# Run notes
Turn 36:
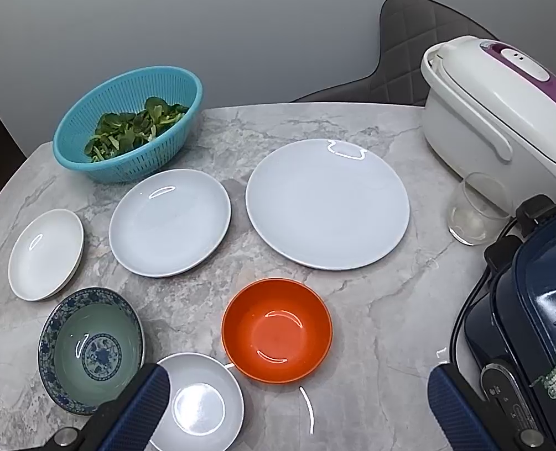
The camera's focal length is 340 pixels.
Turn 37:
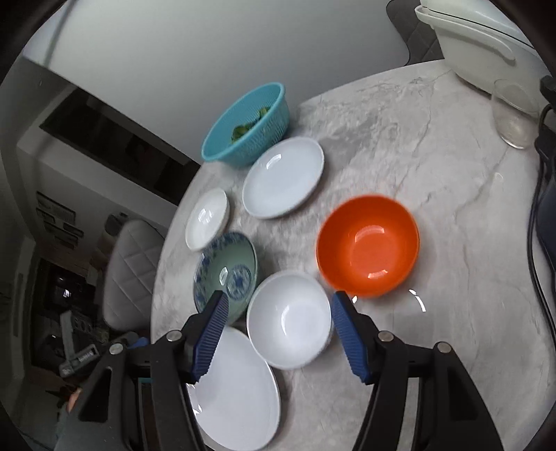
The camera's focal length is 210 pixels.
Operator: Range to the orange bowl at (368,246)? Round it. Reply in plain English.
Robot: The orange bowl at (368,246) is at a depth of 9 in.
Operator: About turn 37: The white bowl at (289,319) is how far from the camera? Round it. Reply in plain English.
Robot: The camera depth at the white bowl at (289,319) is 11 in.
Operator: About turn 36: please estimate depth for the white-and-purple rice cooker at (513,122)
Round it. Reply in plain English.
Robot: The white-and-purple rice cooker at (513,122) sits 13 in from the camera.
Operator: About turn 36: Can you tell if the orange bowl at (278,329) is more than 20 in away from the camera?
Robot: no
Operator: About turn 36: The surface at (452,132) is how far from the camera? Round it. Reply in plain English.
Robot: Along the camera's viewing axis, the surface at (452,132) is 17 in out.
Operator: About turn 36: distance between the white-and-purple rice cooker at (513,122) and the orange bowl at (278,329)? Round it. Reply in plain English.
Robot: The segment joining the white-and-purple rice cooker at (513,122) and the orange bowl at (278,329) has a length of 15 in.
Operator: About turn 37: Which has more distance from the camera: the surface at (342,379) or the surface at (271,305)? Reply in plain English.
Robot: Of the surface at (271,305) and the surface at (342,379), the one sitting further away is the surface at (271,305).
